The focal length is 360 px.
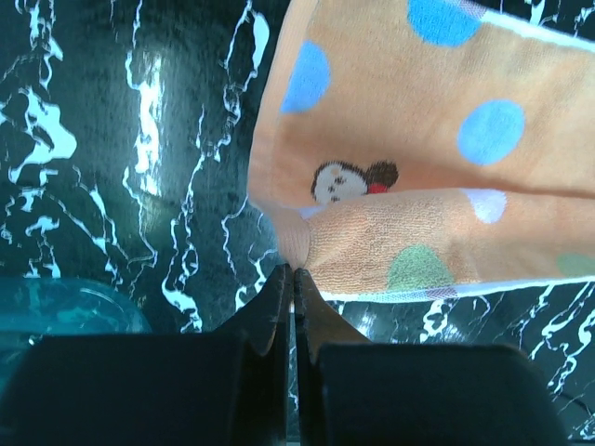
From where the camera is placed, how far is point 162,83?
200mm

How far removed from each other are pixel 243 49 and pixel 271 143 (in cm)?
5.4

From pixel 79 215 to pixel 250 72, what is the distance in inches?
5.59

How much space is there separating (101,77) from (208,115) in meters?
0.059

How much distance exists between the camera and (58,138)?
0.207 m

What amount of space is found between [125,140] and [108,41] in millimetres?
53

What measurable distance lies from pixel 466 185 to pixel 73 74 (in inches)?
9.78

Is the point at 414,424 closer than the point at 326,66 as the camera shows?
Yes

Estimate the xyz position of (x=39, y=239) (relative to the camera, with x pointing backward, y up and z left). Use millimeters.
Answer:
(-236, -8, 171)

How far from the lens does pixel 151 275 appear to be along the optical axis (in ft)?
0.856

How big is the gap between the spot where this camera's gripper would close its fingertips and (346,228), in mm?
39

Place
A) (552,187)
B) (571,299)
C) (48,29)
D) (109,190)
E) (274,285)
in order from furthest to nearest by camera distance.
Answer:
(571,299) → (552,187) → (109,190) → (48,29) → (274,285)

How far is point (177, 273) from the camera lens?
263mm

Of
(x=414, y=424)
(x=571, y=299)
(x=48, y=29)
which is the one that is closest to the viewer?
(x=414, y=424)

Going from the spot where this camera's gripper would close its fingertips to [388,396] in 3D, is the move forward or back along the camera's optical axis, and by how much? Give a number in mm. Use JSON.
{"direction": "back", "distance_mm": 111}

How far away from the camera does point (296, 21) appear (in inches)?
7.54

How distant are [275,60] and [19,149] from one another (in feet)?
0.513

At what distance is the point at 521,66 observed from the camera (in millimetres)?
218

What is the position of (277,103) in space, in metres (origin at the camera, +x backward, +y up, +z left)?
(-0.211, 0.071, 0.012)

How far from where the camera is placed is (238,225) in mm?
249

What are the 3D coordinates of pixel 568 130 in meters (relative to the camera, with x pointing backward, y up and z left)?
(-0.241, 0.064, -0.181)

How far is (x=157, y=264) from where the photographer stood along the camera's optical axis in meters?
0.257

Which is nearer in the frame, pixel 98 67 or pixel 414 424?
pixel 414 424

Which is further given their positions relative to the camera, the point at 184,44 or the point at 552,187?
the point at 552,187

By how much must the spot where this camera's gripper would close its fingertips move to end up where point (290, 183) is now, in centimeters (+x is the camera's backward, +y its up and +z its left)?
(-8.1, 4.7, 0.3)

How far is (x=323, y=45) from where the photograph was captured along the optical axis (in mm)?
199

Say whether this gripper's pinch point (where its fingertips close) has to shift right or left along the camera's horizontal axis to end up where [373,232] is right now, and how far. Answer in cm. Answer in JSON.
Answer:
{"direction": "right", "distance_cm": 3.9}
